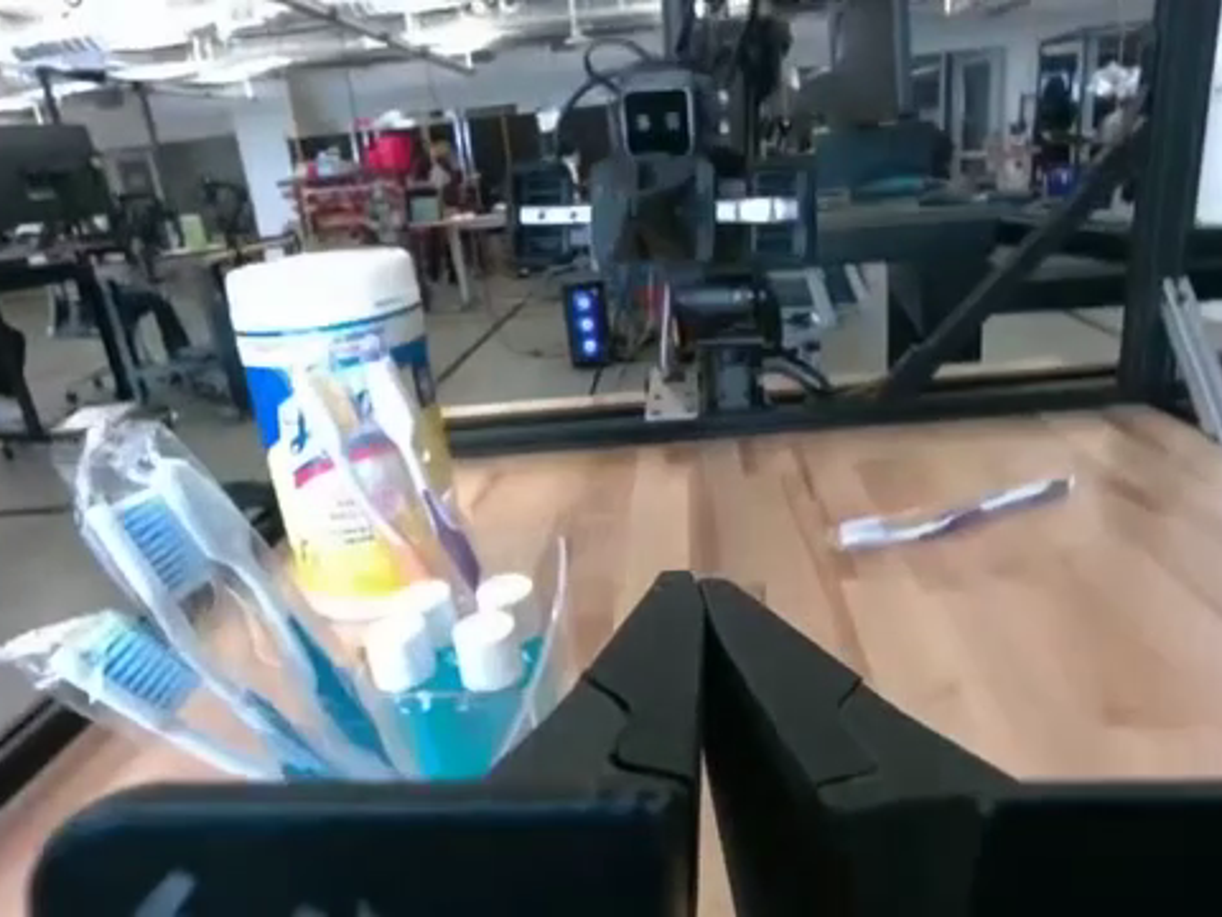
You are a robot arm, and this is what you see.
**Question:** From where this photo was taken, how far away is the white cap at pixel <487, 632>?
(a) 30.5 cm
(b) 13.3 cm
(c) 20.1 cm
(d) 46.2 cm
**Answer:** (a)

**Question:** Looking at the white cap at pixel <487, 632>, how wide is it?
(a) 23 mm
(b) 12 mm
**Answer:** (a)

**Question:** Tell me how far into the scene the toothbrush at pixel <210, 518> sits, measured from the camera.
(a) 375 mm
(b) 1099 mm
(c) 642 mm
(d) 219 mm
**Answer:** (d)

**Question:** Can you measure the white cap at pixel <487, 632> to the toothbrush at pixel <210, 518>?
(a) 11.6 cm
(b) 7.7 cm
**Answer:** (a)

